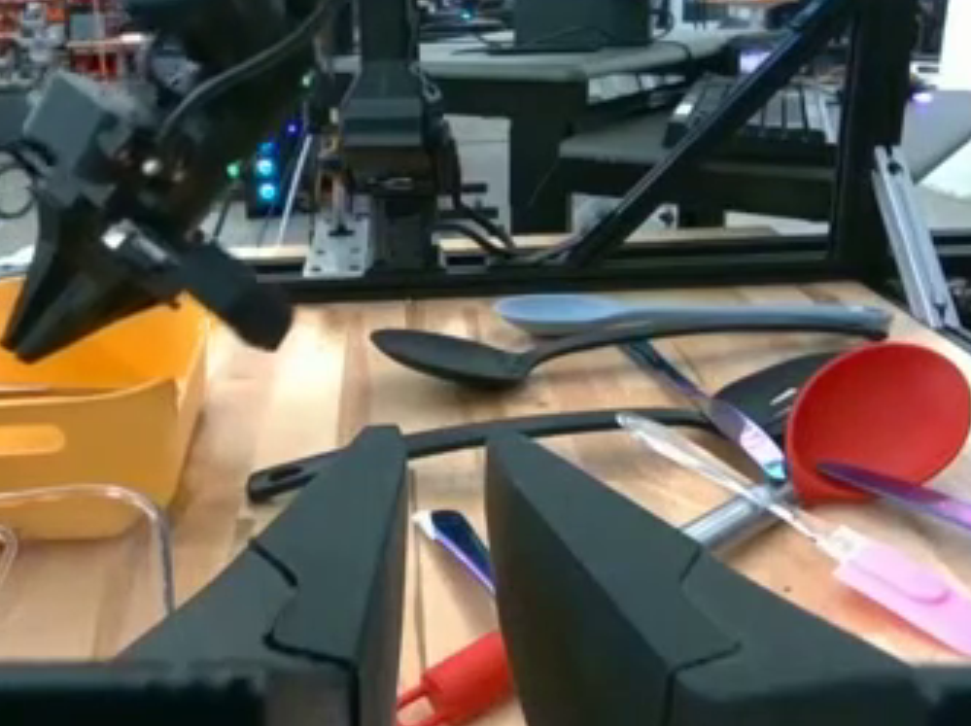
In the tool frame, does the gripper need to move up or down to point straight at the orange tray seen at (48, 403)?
down
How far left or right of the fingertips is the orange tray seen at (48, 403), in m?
0.144 left
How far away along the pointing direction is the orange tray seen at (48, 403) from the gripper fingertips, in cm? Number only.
26.9
